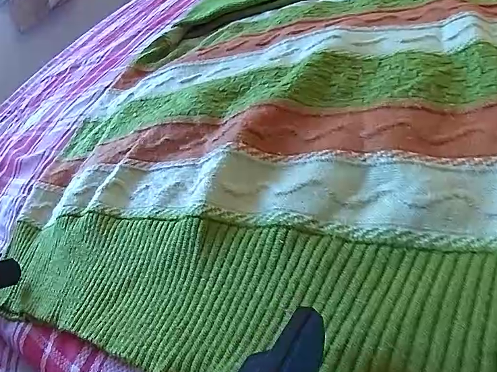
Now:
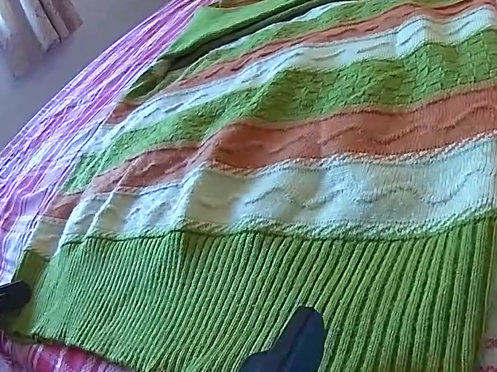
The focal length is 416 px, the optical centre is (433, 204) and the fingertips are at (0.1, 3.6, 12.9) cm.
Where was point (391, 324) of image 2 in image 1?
[452, 345]
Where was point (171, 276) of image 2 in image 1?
[185, 266]
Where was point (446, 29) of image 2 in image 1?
[496, 29]
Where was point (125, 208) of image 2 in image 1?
[132, 183]
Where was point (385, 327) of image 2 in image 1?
[445, 347]
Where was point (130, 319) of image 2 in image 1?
[134, 308]
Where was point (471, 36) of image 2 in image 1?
out of view
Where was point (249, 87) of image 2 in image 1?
[279, 65]
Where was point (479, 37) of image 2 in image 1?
out of view
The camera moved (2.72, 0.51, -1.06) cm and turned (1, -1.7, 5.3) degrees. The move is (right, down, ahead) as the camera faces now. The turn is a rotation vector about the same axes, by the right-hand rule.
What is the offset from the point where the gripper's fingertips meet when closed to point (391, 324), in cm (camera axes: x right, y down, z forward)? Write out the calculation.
Match in image 1: (452, 345)
Lens distortion: small
With the camera's turn undone = (452, 345) rotated by (-1, 1.7, -5.3) degrees = (478, 351)
Disparity in x = 478 - 391 = 87 px
Pixels from centre = 478 - 433 = 45 px
Depth = (focal length · move right - pixels from centre · move ahead) / disparity = (416 · 2.72 - 45 · (-1.06)) / 87 = (1131.52 - (-47.7)) / 87 = 1179.22 / 87 = 13.6 cm
Right of the camera ≈ -1.4 cm
Down from the camera ≈ 4.1 cm
Offset = (right, down, depth) - fingertips = (-1.4, 4.1, 13.6) - (0.1, 3.6, 12.9) = (-1.5, 0.5, 0.7) cm
Between the fingers? maybe
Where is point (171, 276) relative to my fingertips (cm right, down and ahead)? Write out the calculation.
Match in image 1: (185, 266)
Lens distortion: too large to triangulate
Depth by eye ≈ 17.4 cm
Right of the camera ≈ -13.0 cm
Down from the camera ≈ 3.6 cm
Offset = (right, down, depth) - fingertips = (-13.0, 3.6, 17.4) - (0.1, 3.6, 12.9) = (-13.1, 0.0, 4.5) cm
Between the fingers? no
